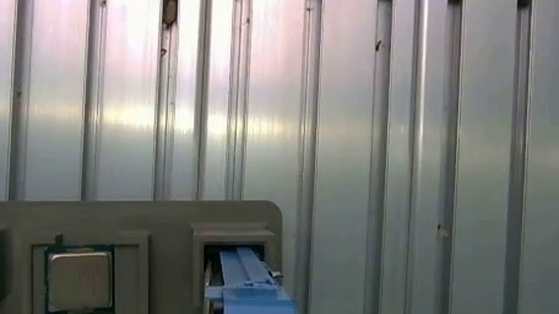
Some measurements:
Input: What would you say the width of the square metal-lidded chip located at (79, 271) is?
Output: 3.1 centimeters
